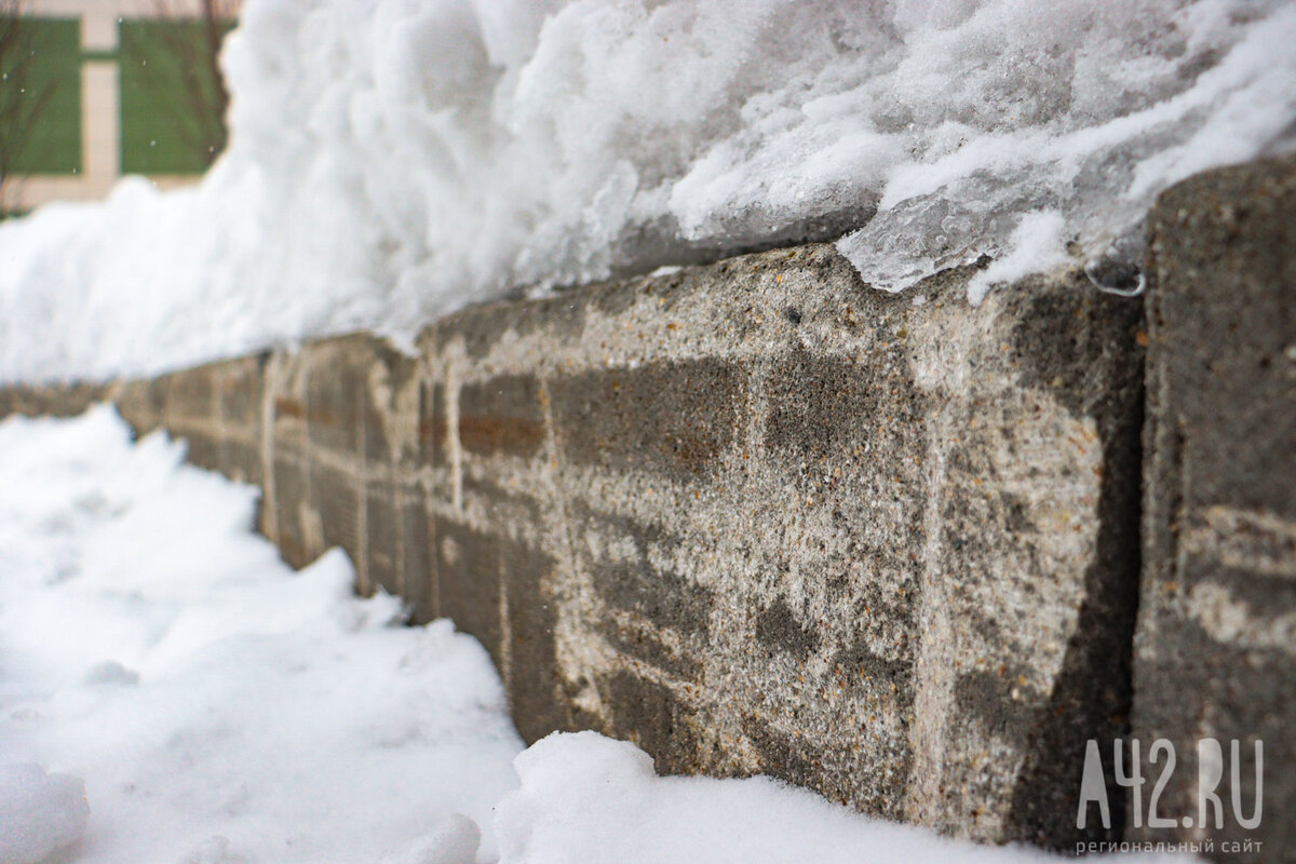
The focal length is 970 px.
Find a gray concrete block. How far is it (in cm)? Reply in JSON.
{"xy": [805, 526], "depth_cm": 61.3}
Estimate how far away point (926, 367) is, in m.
0.536
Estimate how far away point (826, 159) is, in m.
0.637
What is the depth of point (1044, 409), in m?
0.484
